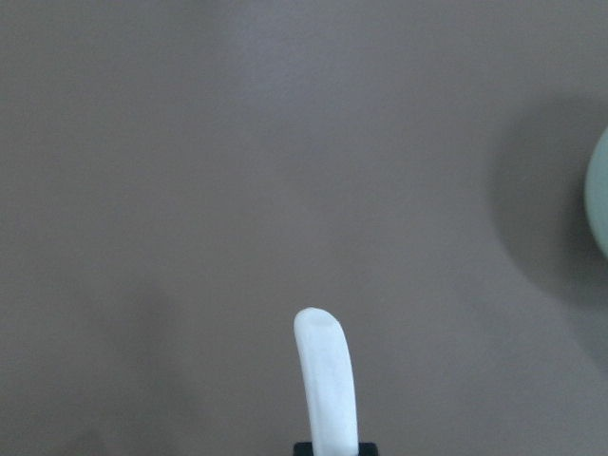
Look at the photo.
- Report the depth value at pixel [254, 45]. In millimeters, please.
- around 274mm
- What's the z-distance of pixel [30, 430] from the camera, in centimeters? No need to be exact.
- around 22cm
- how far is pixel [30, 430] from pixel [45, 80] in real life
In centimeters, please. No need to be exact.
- around 19cm
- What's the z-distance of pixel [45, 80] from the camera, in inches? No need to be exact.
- around 10in
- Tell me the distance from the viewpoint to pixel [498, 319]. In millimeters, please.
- around 271mm
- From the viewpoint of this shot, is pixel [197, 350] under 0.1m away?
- no
